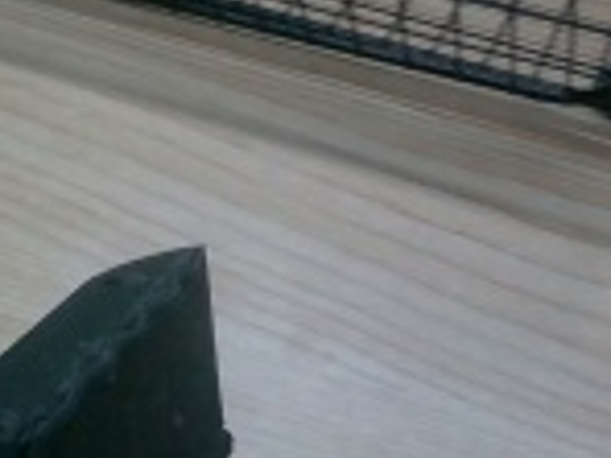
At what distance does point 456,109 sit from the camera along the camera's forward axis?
212 mm

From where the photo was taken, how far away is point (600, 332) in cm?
17.3

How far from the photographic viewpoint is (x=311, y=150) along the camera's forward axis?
0.700ft

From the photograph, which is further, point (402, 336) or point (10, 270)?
point (10, 270)

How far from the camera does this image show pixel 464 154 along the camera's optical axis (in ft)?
0.671

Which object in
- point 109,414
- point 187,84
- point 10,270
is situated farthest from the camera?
point 187,84

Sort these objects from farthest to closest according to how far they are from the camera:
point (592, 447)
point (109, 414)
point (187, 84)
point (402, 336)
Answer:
point (187, 84) > point (402, 336) > point (592, 447) > point (109, 414)

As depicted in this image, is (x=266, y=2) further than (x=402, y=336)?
Yes

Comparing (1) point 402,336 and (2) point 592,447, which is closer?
(2) point 592,447

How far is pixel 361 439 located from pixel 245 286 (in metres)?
0.044

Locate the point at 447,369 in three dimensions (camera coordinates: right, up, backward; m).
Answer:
(0.028, -0.028, -0.175)

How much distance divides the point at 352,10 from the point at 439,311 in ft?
0.300

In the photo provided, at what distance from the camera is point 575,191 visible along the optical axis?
193mm

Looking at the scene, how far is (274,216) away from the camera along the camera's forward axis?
20.5cm

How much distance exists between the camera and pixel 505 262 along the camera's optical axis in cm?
18.6

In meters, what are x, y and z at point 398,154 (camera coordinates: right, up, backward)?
(0.022, 0.017, -0.208)

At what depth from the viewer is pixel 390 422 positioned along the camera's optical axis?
0.563 ft

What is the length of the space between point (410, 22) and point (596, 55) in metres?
0.048

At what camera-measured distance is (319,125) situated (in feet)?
0.713

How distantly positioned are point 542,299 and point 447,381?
26mm

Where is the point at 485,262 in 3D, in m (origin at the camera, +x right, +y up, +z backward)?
(0.038, -0.007, -0.187)

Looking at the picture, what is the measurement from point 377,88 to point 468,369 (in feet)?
0.258

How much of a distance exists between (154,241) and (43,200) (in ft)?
0.100
